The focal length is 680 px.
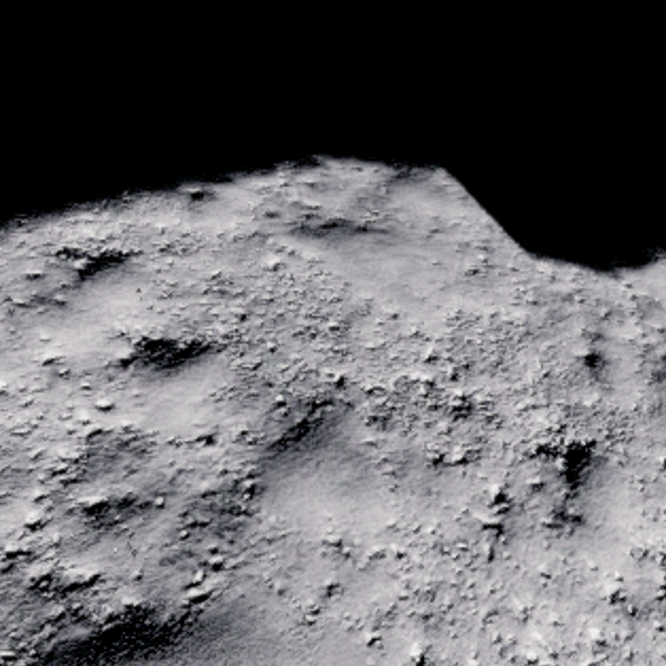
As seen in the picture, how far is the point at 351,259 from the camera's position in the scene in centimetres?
657

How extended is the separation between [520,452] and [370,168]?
153 inches

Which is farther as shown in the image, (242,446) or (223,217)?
(223,217)

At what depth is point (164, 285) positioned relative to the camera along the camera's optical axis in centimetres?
565

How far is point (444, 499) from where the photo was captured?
498 cm

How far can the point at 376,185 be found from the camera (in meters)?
7.65

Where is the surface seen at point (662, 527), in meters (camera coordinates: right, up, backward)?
(2.53, -1.44, -5.35)

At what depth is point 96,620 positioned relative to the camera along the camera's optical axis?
3.94m

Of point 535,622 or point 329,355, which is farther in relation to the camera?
point 329,355

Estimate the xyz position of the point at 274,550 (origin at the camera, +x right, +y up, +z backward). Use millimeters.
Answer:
(-331, -1260, -4427)

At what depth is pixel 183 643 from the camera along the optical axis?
397 centimetres

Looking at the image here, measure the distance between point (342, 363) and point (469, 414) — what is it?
1.10 metres

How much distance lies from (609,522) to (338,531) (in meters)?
2.12

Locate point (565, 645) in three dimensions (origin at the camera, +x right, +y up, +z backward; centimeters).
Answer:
(145, -188, -450)

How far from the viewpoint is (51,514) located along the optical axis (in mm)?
4227

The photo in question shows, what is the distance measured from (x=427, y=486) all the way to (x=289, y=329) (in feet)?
5.42

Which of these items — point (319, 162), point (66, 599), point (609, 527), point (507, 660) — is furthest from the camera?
point (319, 162)

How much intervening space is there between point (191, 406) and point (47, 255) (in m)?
1.80

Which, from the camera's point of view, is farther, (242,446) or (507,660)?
(242,446)

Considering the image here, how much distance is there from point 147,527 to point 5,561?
0.73 metres

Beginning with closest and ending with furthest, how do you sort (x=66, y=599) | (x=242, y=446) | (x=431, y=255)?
1. (x=66, y=599)
2. (x=242, y=446)
3. (x=431, y=255)

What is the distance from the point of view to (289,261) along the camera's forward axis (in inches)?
248

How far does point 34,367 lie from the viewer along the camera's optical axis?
4827mm
